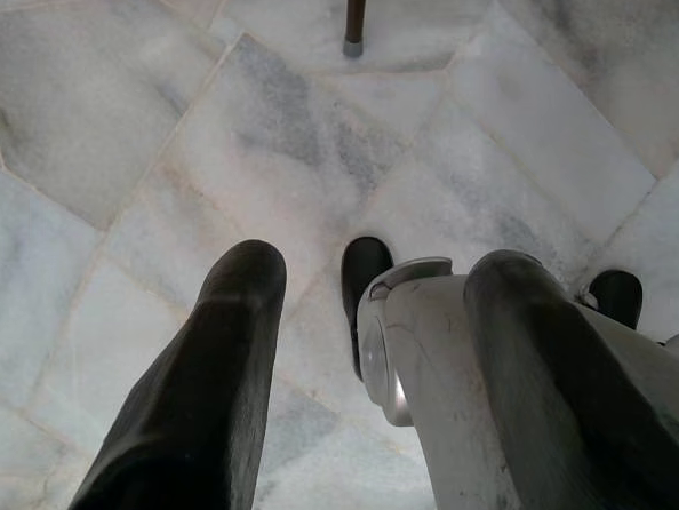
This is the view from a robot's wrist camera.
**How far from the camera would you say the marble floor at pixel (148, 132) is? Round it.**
62 centimetres

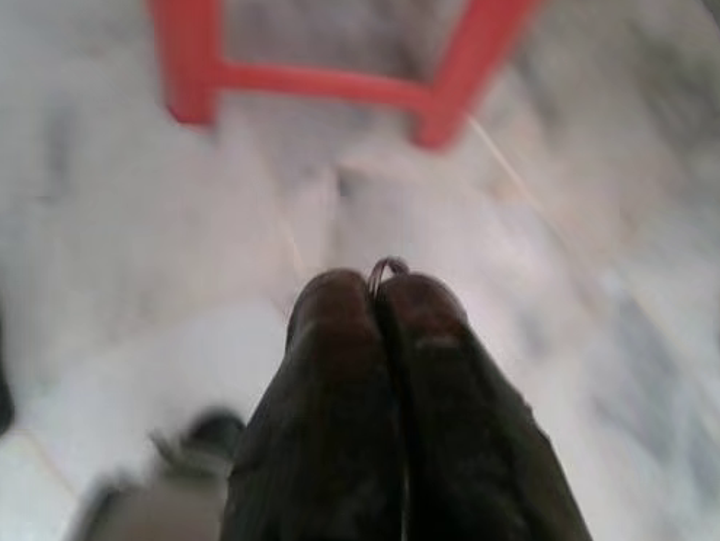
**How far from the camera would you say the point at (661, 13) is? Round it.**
83 centimetres

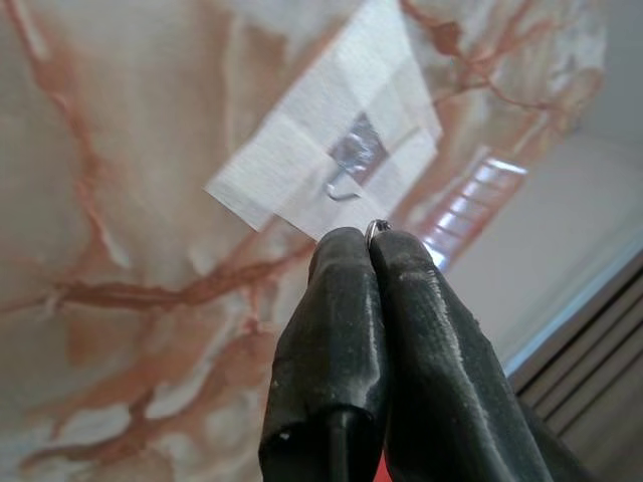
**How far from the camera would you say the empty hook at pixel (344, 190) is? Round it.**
19 centimetres

